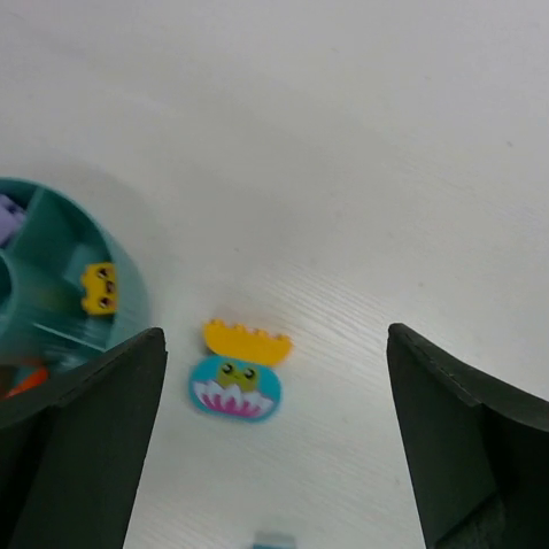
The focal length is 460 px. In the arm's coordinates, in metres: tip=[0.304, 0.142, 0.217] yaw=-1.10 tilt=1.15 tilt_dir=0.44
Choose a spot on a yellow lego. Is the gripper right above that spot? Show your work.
Yellow lego: pixel (99, 278)
Spot straight below the gripper: (268, 372)
Error right in the image ≈ -0.107 m
Error up in the image ≈ 0.056 m
Image right, in the arm's axes = (cos(yaw), sin(yaw)) = (cos(-1.10), sin(-1.10)) = (0.454, -0.891)
Image up, in the arm's axes = (-sin(yaw), cos(yaw)) = (0.891, 0.454)
Move = error right × image right + error up × image up = -0.107 × (0.454, -0.891) + 0.056 × (0.891, 0.454) = (0.001, 0.121) m
New position = tip + move = (0.304, 0.142) + (0.001, 0.121) = (0.305, 0.263) m
Distance to move = √(0.001² + 0.121²) = 0.121 m
Lined up (within 0.02 m)? 0.121 ≥ 0.02, so no
